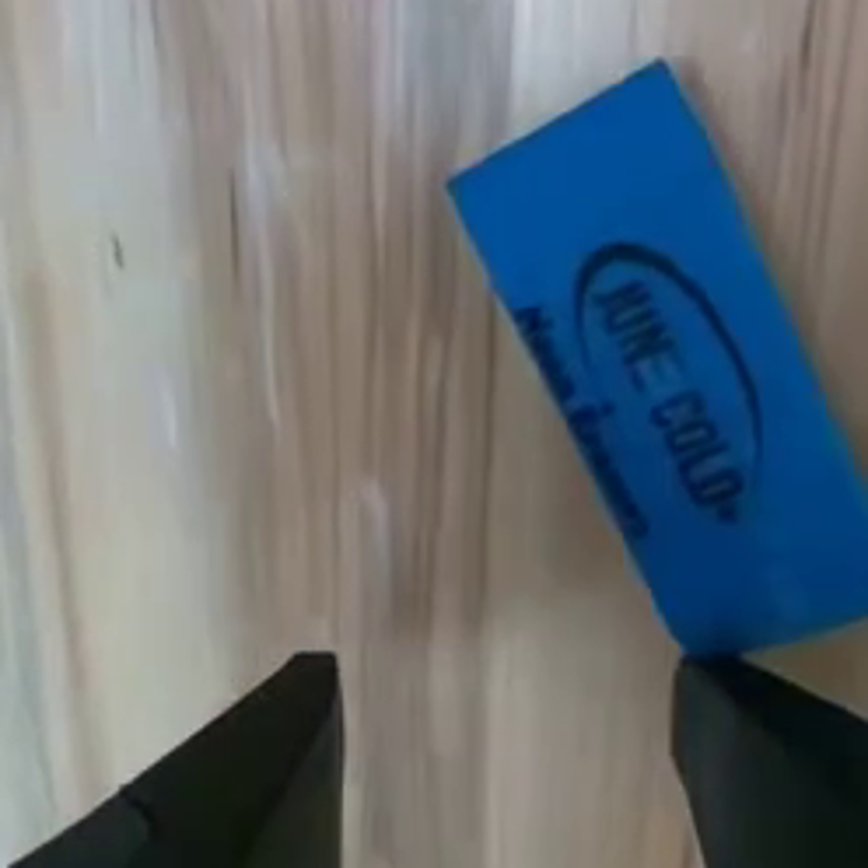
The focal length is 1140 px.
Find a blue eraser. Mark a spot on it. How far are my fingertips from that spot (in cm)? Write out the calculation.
Where the fingertips would meet: pixel (515, 700), depth: about 11.0 cm
Blue eraser: pixel (596, 208), depth: about 9.1 cm
Forward = object depth - fingertip depth = 9.1 - 11.0 = -1.9 cm
Right of the fingertips: about 0.5 cm
Down from the fingertips: about -4.3 cm
Distance = sqrt(forward^2 + right^2 + down^2) = sqrt((-1.9)^2 + 0.5^2 + (-4.3)^2) = 4.7 cm
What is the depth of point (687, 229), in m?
0.090
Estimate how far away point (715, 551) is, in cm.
9.9
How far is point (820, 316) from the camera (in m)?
0.091
